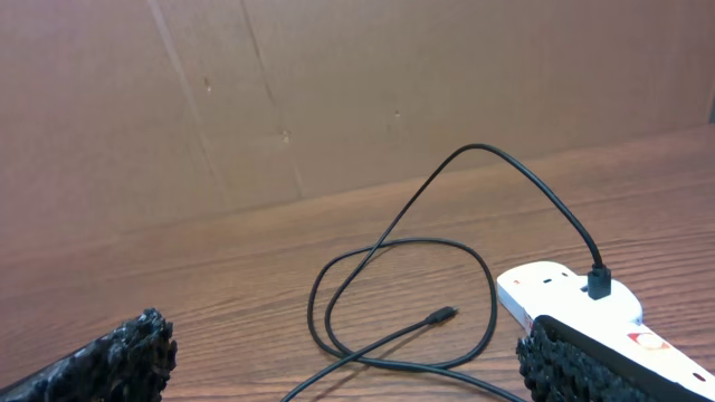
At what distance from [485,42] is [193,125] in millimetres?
488

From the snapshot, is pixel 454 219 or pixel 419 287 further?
pixel 454 219

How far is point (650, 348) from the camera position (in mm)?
239

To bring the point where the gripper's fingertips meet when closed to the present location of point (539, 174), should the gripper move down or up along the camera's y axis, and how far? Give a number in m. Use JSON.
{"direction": "up", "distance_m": 0.071}

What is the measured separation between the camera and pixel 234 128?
2.021 feet

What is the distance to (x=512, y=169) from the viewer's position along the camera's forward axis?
22.56 inches

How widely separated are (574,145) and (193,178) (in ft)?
2.159

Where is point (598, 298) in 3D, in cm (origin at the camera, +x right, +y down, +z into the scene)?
(16.3, 6.7, 24.0)

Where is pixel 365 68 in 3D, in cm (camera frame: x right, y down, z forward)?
(1.8, -20.3, 56.1)

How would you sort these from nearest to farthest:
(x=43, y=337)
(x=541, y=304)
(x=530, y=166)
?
1. (x=541, y=304)
2. (x=43, y=337)
3. (x=530, y=166)

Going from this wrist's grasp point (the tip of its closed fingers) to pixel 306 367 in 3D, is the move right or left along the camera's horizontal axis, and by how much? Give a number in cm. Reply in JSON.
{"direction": "left", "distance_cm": 4.2}

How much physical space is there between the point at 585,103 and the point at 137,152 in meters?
0.756

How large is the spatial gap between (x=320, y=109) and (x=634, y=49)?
0.475m

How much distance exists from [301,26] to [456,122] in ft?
0.929

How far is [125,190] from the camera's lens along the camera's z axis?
2.226 ft

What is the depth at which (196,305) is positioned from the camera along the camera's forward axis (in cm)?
44.3

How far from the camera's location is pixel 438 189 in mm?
569

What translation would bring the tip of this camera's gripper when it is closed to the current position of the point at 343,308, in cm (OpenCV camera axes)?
(-1.1, 8.0, 28.4)

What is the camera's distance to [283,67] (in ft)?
1.869

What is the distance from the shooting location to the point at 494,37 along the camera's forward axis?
1.737ft

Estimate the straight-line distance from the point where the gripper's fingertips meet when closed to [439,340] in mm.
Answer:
249

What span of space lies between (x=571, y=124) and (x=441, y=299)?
1.321 ft

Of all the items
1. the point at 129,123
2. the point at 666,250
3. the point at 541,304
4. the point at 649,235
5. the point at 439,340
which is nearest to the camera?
the point at 541,304

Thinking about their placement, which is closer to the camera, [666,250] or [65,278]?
[666,250]

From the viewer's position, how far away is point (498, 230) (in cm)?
43.7

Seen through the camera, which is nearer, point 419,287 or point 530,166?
point 419,287

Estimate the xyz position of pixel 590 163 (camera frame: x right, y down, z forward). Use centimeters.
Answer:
(34.9, -5.3, 53.1)
